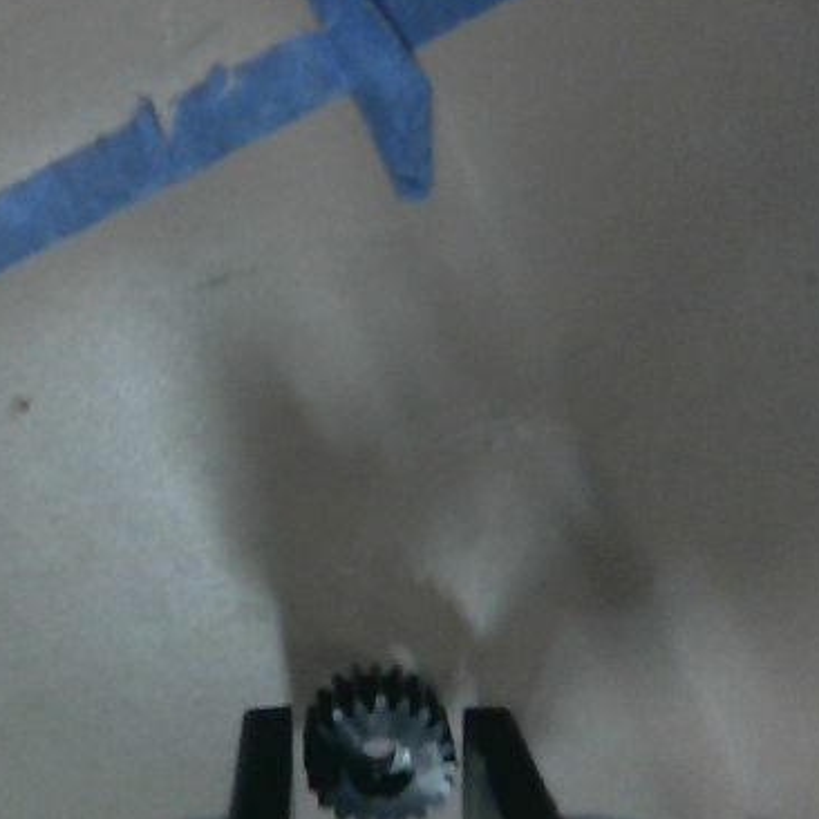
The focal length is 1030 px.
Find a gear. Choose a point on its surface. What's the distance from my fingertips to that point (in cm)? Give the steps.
Where the fingertips would meet: at (378, 780), depth ≈ 16.0 cm
Gear: at (377, 728), depth ≈ 15.1 cm
Forward = object depth - fingertip depth = 15.1 - 16.0 = -0.9 cm
Right of the fingertips ≈ -0.1 cm
Down from the fingertips ≈ -1.1 cm
Distance = √(forward² + right² + down²) = √((-0.9)² + (-0.1)² + (-1.1)²) = 1.4 cm
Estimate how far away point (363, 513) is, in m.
0.154
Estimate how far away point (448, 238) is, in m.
0.142
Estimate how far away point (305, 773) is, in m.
0.167
